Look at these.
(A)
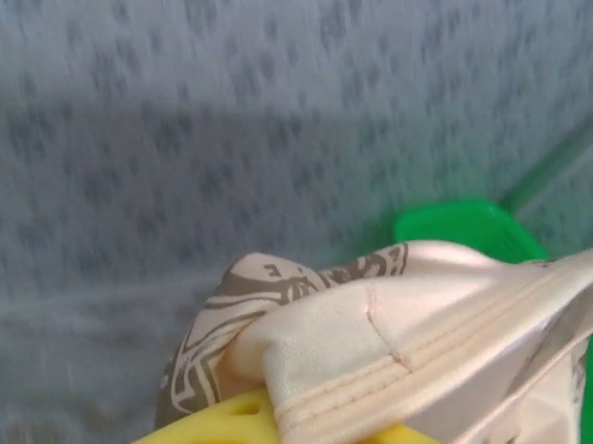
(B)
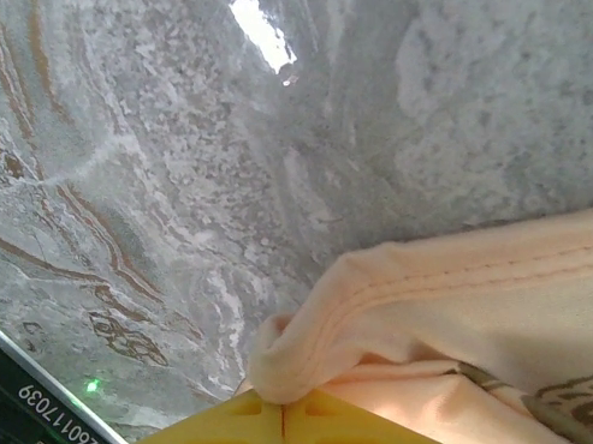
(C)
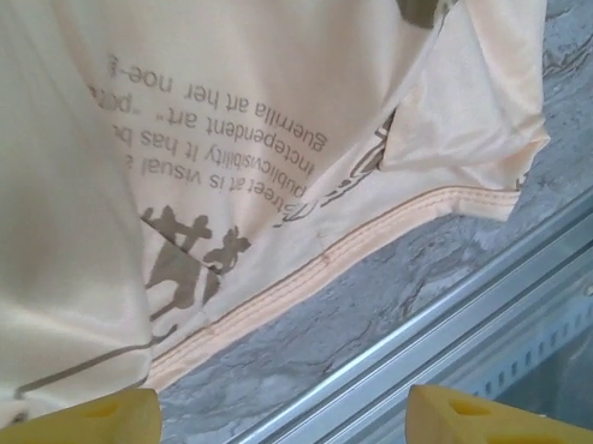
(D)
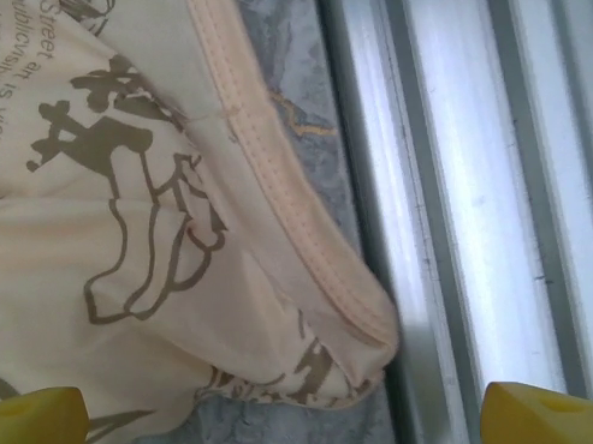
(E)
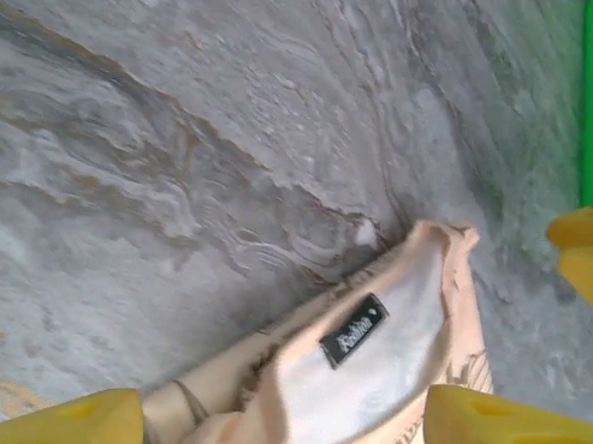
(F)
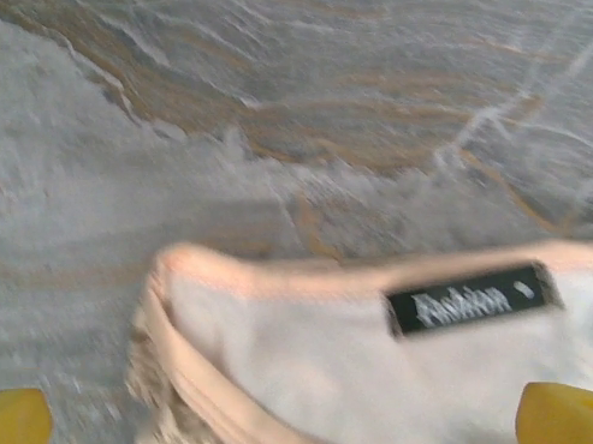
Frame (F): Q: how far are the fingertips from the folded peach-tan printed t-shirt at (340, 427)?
Approx. 5.4 cm

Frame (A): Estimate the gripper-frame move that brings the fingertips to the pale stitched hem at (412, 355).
Right 2.3 cm, up 1.7 cm, back 0.4 cm

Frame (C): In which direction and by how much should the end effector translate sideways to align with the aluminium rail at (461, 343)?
Right 9.9 cm

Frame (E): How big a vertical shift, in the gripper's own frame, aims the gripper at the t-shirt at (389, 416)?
Down 10.8 cm

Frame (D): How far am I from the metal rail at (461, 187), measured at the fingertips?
Approx. 7.7 cm

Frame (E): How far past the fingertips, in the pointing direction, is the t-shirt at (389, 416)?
Approx. 10.2 cm

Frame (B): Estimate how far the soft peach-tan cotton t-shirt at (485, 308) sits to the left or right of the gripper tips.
Right 3.4 cm

